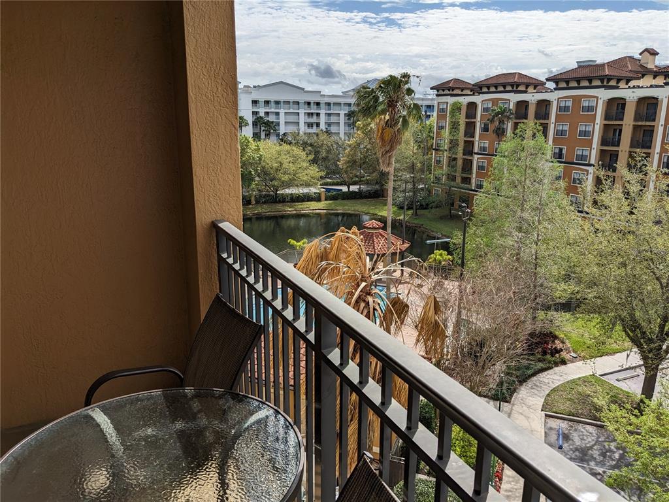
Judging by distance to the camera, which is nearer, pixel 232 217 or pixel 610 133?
pixel 232 217

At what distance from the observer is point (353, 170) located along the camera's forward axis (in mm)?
32938

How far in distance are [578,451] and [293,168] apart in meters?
21.6

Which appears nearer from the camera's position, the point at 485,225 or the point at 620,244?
the point at 620,244

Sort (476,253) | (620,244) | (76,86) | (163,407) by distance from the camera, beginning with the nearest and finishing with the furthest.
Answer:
(163,407), (76,86), (620,244), (476,253)

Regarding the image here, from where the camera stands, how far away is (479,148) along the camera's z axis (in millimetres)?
29281

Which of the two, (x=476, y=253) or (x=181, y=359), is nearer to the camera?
(x=181, y=359)

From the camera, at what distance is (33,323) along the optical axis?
2080 mm

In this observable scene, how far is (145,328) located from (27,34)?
1.22 metres

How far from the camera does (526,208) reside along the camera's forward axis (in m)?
19.1

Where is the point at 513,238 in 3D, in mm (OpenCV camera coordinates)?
(6533, -440, 18578)

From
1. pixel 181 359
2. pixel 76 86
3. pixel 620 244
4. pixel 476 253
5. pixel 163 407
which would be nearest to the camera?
pixel 163 407

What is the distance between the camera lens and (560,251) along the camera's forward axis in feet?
54.2

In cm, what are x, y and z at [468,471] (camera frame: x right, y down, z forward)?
(16, 26, 61)

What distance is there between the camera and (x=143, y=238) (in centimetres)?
215

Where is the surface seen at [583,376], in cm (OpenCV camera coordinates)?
(677, 342, 1385)

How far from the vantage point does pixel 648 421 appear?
10.3 metres

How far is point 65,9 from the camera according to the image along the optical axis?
73.7 inches

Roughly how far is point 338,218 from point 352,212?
103cm

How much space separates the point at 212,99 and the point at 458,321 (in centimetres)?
1118

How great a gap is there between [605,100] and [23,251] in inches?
1054

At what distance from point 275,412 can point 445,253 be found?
1952cm

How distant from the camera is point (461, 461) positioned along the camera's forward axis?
24.8 inches
